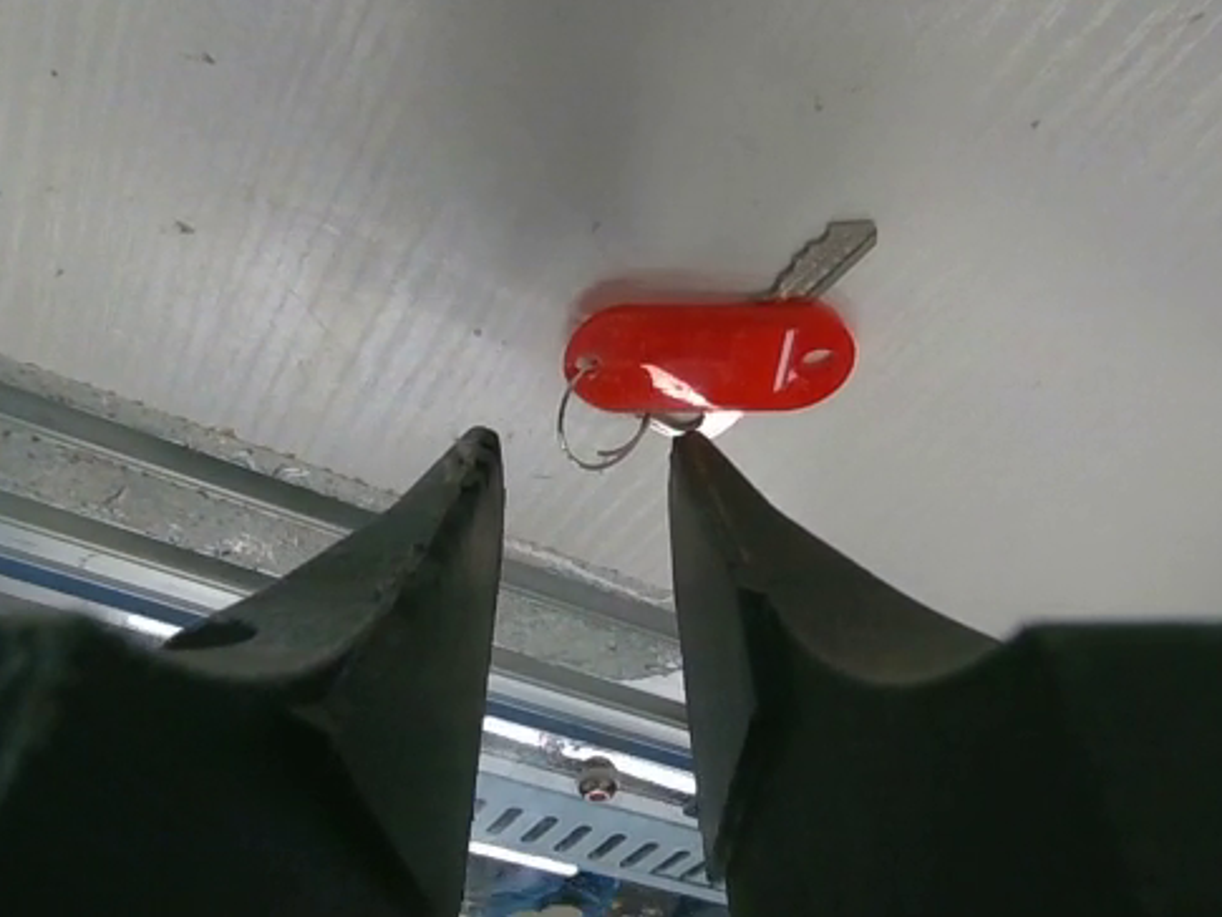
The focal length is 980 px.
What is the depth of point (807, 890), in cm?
6.6
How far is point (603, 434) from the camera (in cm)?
18.1
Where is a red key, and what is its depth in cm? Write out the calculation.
Location: (646, 353)
Opposite edges: (565, 360), (854, 353)
Apparent size = √((854 − 565)² + (360 − 353)²) = 289 px
True size ≈ 4.9 cm
Depth = focal length × true size ÷ apparent size = 980 × 4.9 ÷ 289 = 16.6 cm
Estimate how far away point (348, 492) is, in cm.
19.3
